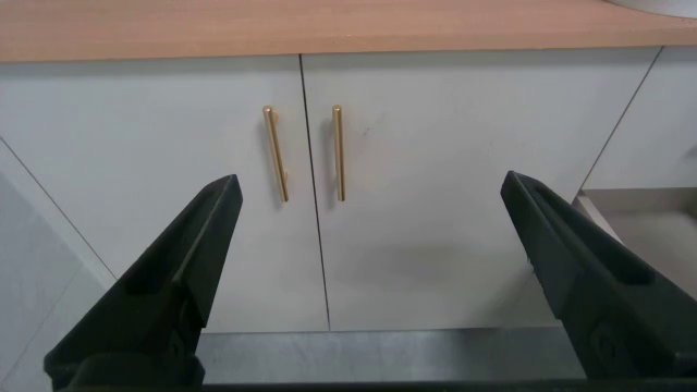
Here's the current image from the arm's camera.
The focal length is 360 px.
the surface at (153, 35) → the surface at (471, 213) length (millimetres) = 473
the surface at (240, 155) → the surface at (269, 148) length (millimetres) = 40
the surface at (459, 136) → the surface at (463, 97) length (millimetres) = 55
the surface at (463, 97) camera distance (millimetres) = 415
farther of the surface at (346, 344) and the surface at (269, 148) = surface at (346, 344)
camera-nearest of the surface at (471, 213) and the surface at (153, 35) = surface at (153, 35)
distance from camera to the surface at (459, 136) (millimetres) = 453
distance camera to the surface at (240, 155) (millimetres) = 460
